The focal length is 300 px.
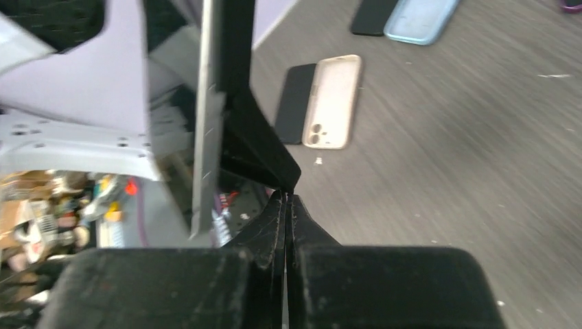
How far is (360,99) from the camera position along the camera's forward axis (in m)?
0.444

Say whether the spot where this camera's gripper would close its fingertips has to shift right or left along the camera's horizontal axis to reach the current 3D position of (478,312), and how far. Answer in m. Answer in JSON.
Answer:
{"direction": "right", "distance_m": 0.022}

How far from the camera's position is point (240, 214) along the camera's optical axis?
52.4 cm

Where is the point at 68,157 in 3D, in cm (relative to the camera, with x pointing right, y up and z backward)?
(-27.3, 1.0, -35.8)

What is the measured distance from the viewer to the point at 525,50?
0.328 m

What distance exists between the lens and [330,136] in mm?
456

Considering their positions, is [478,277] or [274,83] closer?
[478,277]

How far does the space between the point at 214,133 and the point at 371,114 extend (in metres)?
0.370

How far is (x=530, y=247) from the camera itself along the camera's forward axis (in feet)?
0.937

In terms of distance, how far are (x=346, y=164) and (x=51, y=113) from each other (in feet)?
2.114

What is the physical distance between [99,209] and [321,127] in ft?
2.393

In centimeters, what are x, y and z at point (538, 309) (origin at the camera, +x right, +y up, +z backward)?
(22.7, -13.3, -27.2)

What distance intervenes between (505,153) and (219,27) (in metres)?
0.348

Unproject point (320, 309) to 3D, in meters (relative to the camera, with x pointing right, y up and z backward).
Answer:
(0.003, -0.015, -0.030)

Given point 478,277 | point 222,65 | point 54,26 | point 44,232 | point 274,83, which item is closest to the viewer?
point 478,277

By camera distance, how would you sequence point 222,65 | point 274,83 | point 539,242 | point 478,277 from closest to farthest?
point 478,277
point 222,65
point 539,242
point 274,83

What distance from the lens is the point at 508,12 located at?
348mm

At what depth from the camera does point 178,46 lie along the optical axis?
0.316ft

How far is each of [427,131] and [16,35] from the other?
1.332ft

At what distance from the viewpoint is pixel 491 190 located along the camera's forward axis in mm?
316

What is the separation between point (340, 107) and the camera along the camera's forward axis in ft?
1.503

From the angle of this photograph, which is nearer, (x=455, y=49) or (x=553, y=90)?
(x=553, y=90)

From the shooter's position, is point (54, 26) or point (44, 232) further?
point (44, 232)

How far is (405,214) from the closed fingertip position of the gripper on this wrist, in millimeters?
262

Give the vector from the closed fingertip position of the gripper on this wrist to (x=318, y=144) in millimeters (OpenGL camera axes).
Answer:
(44, 49, -316)

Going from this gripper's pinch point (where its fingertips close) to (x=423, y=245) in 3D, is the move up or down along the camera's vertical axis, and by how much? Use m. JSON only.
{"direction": "down", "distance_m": 0.076}
